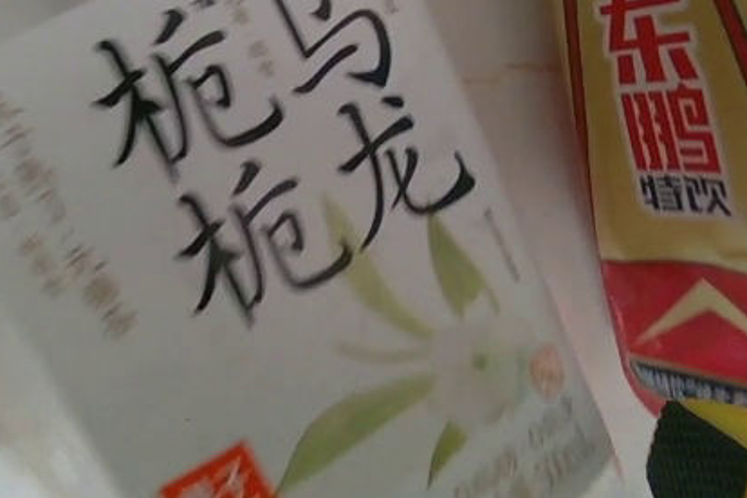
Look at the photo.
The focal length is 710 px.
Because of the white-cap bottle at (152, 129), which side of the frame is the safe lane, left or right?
Right.
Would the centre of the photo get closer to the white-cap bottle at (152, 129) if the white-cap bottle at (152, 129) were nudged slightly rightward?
Yes.
